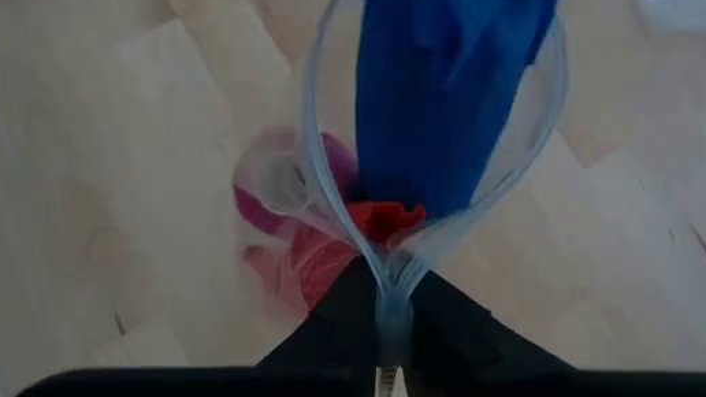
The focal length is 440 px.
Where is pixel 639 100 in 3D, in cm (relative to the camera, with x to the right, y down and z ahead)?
(19.0, -6.5, 29.8)

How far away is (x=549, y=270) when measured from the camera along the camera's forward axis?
0.268 m

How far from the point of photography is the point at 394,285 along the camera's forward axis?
92 millimetres

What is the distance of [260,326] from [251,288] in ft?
0.069

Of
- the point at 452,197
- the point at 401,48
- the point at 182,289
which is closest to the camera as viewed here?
the point at 401,48

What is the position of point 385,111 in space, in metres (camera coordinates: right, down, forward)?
(0.008, -0.022, 0.114)

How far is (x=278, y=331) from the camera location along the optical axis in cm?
24.1

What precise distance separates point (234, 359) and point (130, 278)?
0.070 meters

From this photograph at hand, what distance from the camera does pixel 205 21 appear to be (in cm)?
26.7

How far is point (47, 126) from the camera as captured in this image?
24.3cm

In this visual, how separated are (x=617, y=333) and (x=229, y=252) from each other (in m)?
0.231

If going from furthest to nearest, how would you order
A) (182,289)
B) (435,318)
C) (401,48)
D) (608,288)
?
1. (608,288)
2. (182,289)
3. (401,48)
4. (435,318)

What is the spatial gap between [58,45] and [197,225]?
13.4 centimetres

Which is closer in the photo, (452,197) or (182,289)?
(452,197)

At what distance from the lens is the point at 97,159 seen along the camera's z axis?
24.4 cm

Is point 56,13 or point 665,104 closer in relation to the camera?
point 56,13

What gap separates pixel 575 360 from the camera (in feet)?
0.850

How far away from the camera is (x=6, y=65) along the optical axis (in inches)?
9.69

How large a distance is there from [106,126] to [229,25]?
0.094 metres

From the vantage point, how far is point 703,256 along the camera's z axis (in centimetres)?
28.2

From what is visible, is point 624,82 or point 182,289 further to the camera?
point 624,82

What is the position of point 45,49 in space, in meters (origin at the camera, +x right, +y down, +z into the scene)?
(-0.177, -0.086, 0.251)

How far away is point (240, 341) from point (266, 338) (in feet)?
0.045
